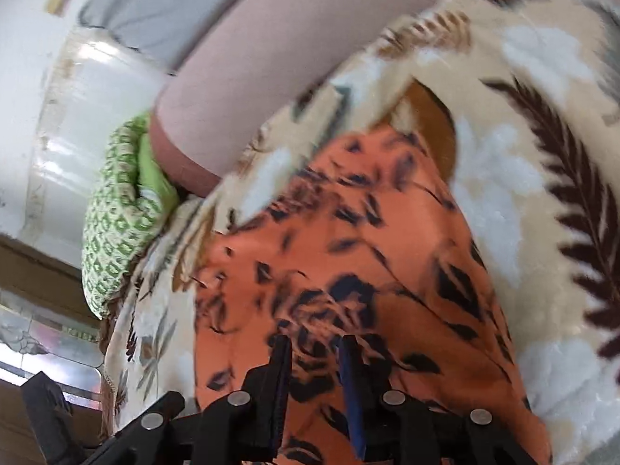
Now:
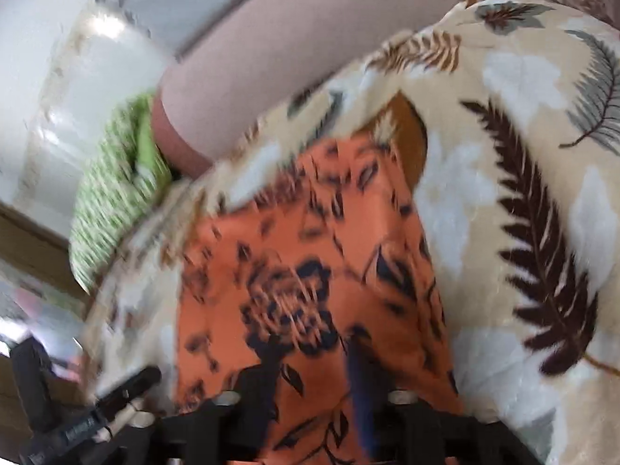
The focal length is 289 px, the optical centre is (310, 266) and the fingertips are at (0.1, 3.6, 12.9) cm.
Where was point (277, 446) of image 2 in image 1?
out of view
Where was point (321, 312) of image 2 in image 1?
[367, 338]
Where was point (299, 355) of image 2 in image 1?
[341, 391]
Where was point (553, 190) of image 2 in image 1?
[605, 171]
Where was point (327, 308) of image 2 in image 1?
[375, 333]
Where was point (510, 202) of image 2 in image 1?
[560, 190]
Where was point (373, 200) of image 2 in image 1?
[416, 198]
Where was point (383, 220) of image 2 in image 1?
[433, 222]
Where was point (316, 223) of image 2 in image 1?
[347, 232]
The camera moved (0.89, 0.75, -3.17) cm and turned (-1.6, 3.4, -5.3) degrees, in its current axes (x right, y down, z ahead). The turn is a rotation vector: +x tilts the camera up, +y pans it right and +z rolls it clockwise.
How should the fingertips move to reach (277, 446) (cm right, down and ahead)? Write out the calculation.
Same point in image 1: out of view, so can't triangulate
Depth ≈ 13.6 cm
Right of the camera ≈ -1.8 cm
Down from the camera ≈ 10.0 cm
Offset = (right, down, depth) - fingertips = (-1.8, 10.0, 13.6) - (0.1, 3.6, 12.9) = (-1.9, 6.4, 0.7) cm
If I closed now, would that point be between the fingertips? no
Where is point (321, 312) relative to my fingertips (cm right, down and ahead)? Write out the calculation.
Same point in image 1: (367, 338)
Lens distortion: too large to triangulate
Depth ≈ 16.0 cm
Right of the camera = (x - centre x) × depth / focal length = (321 - 310) × 16.0 / 289 = 0.6 cm
Down from the camera = (y - centre y) × depth / focal length = (312 - 266) × 16.0 / 289 = 2.5 cm
Offset = (right, down, depth) - fingertips = (0.6, 2.5, 16.0) - (0.1, 3.6, 12.9) = (0.5, -1.1, 3.1) cm
If I closed now, would that point be between the fingertips? no
